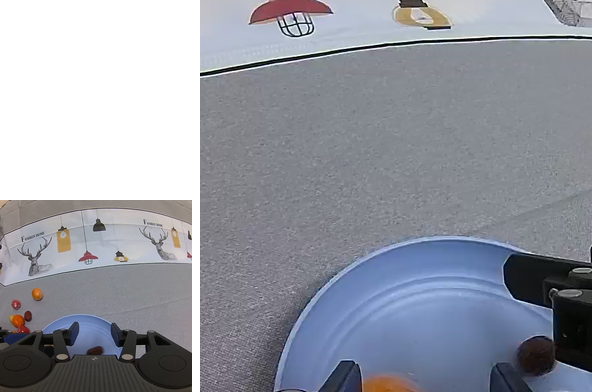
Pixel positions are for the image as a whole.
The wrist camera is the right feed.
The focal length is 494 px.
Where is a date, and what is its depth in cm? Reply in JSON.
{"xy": [535, 355], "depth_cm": 25.1}
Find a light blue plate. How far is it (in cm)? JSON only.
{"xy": [415, 289], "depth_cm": 26.1}
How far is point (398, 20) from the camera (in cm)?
44.9
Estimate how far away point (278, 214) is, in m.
0.280
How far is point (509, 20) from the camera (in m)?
0.522
